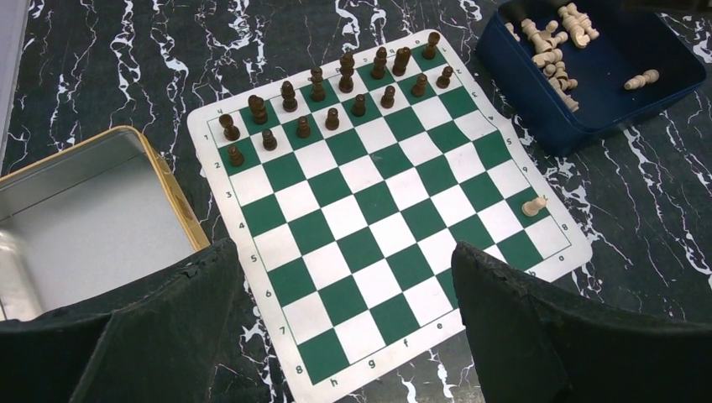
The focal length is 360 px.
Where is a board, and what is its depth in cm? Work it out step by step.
Position in the image: (349, 206)
Endpoints: (350, 92), (448, 337)
Apparent size = √((448 − 350)² + (337 − 92)²) = 264 px
Actual size ≈ 28.5 cm
Distance from the camera = focal length × actual size ÷ apparent size = 360 × 28.5 ÷ 264 = 38.9 cm
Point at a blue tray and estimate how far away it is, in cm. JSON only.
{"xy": [636, 46], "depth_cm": 45.0}
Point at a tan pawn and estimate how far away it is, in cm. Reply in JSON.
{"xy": [532, 206], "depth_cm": 37.4}
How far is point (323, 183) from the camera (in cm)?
38.5
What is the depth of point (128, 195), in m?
0.371
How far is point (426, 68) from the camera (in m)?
0.446
